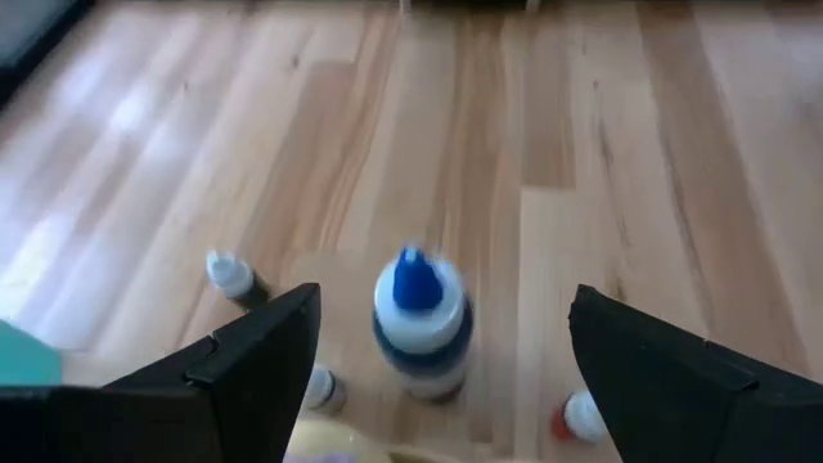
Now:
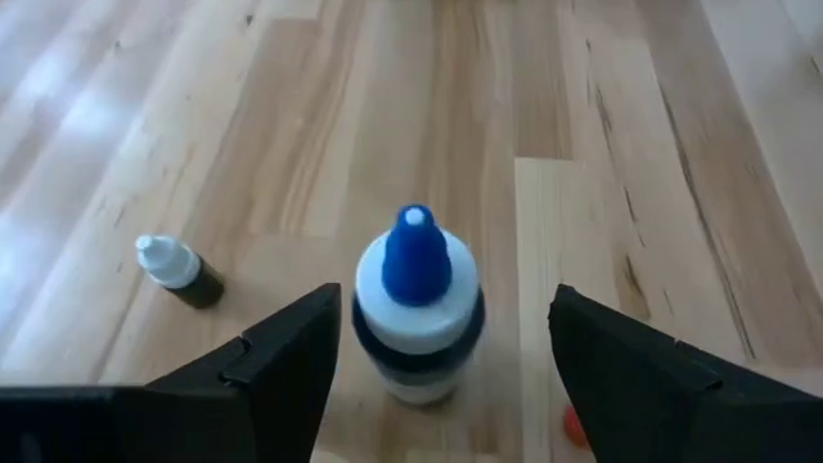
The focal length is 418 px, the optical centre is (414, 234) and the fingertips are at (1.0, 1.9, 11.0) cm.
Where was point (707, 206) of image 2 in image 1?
[695, 233]
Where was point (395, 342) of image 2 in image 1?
[401, 345]
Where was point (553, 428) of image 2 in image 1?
[542, 423]
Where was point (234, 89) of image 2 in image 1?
[283, 124]
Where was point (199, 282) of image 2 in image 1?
[252, 291]
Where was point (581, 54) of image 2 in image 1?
[588, 94]
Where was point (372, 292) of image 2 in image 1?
[385, 304]
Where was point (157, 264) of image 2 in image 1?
[222, 277]
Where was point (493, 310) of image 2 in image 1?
[495, 317]
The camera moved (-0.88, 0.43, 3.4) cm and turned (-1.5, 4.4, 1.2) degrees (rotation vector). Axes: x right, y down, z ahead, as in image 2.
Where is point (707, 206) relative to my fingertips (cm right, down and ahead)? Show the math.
Match in image 1: (695, 233)
Lens distortion: small
Corrected for the turn = (695, 233) rotated by (1.5, -4.4, -1.2) degrees = (651, 217)
Shift in x = 651 - 707 = -56 px
Pixels from centre = 651 - 414 = 237 px
Depth = (focal length × move right - pixels from centre × move ahead) / shift = (418 × (-0.88) - 237 × 3.4) / (-56) = (-367.84 - 805.8) / (-56) = -1173.64 / (-56) = 21.0 cm
Right of the camera ≈ 15.0 cm
Down from the camera ≈ -1.4 cm
Offset = (right, down, depth) - fingertips = (15.0, -1.4, 21.0) - (1.0, 1.9, 11.0) = (14.0, -3.3, 10.0) cm
Between the fingers? no
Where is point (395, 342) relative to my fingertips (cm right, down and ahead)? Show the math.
Match in image 1: (401, 345)
Lens distortion: small
Corrected for the turn = (401, 345) rotated by (1.5, -4.4, -1.2) degrees = (371, 334)
Shift in x = 371 - 395 = -24 px
Pixels from centre = 371 - 414 = -43 px
Depth = (focal length × move right - pixels from centre × move ahead) / shift = (418 × (-0.88) - (-43) × 3.4) / (-24) = (-367.84 - (-146.2)) / (-24) = -221.64 / (-24) = 9.2 cm
Right of the camera = (x - centre x) × depth / focal length = (395 - 414) × 9.2 / 418 = -0.4 cm
Down from the camera = (y - centre y) × depth / focal length = (342 - 234) × 9.2 / 418 = 2.4 cm
Offset = (right, down, depth) - fingertips = (-0.4, 2.4, 9.2) - (1.0, 1.9, 11.0) = (-1.4, 0.5, -1.8) cm
Between the fingers? yes
